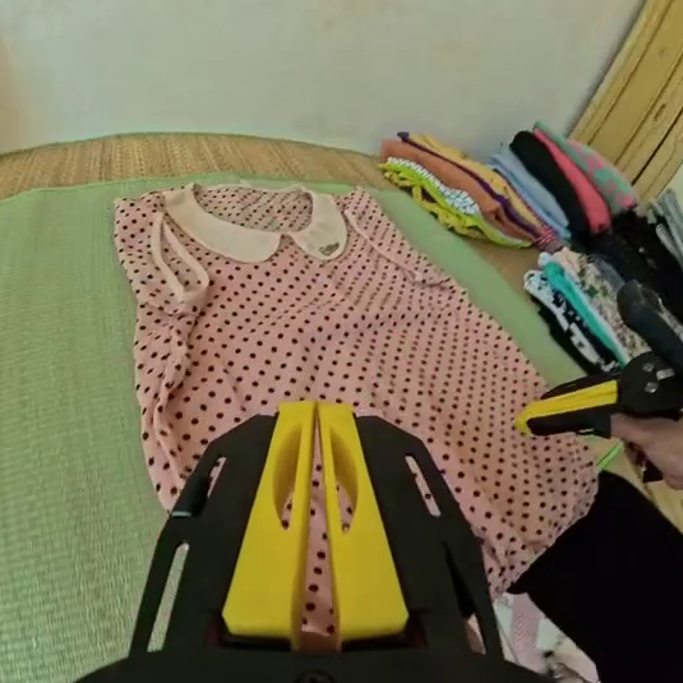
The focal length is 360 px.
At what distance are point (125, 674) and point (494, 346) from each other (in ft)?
1.893

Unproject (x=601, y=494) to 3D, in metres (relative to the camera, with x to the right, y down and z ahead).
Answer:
(0.377, 0.194, 0.404)

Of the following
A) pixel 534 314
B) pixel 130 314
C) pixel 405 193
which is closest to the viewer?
pixel 130 314

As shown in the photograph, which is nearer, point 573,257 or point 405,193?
point 573,257

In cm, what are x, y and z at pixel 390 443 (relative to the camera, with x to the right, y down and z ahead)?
(1.4, 2.9, 10.1)

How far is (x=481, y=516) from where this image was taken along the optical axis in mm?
300

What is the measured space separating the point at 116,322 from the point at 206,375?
13.4 centimetres

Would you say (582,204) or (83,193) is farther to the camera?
(582,204)

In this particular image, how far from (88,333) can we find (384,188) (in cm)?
77.5

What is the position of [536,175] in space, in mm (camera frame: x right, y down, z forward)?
(629, -563, 1041)

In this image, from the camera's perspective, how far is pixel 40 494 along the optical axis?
0.711 ft

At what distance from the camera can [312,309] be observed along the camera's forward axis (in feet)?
1.441

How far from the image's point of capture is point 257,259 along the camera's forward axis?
494mm

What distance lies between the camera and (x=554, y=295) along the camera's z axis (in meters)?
0.725

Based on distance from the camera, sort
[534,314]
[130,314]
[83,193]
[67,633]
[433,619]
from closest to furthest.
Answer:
1. [433,619]
2. [67,633]
3. [130,314]
4. [83,193]
5. [534,314]

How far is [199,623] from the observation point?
0.161 ft

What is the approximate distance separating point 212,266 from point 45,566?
396 millimetres

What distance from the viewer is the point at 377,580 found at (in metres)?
0.061

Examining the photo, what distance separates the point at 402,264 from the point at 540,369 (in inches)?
11.59

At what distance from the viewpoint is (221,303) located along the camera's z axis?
417 mm

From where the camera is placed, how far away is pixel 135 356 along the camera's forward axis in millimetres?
326

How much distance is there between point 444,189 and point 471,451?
700mm

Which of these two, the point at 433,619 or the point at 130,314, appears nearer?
the point at 433,619
